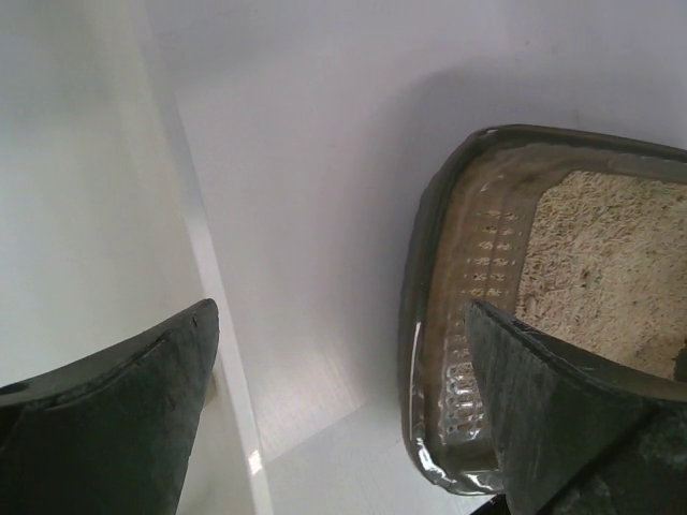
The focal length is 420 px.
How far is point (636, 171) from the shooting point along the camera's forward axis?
296mm

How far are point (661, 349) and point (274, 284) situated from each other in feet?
1.303

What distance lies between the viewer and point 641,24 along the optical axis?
1.185 feet

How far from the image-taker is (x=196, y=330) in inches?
5.02

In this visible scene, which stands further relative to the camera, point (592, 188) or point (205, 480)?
point (592, 188)

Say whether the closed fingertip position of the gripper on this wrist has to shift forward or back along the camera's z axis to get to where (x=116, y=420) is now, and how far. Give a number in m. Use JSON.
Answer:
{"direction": "back", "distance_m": 0.066}

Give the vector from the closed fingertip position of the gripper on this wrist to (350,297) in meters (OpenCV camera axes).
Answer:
(0.005, 0.011, 0.164)

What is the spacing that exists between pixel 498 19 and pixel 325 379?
30.6 cm

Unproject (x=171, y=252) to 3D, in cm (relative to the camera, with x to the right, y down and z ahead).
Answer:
(-11.3, -0.4, 26.8)

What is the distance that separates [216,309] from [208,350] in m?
0.017

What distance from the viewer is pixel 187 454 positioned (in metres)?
0.121

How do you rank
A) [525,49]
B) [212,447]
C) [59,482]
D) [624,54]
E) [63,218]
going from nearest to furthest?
[59,482]
[63,218]
[212,447]
[525,49]
[624,54]

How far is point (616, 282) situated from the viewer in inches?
14.41

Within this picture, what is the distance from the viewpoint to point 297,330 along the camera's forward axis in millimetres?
304

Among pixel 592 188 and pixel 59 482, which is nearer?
pixel 59 482

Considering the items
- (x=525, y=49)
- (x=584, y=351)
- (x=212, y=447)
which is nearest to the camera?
(x=584, y=351)

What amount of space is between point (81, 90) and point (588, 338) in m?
0.428

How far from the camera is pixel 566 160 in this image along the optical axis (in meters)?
0.258

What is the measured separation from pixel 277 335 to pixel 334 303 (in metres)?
0.047

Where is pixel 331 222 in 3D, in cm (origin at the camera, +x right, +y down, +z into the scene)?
(-1.1, -2.6, 30.0)

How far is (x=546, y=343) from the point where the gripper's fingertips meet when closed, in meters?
0.070

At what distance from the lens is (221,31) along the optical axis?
0.261 metres

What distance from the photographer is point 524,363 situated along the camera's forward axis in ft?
0.330

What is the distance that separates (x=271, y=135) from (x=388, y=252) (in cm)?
11.9

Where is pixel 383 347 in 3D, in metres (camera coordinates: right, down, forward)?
(0.029, 0.070, 0.328)

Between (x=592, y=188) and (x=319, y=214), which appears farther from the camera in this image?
(x=592, y=188)

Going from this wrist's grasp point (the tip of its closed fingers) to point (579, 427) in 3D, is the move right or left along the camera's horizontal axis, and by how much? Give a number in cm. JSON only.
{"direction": "right", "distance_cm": 4.6}
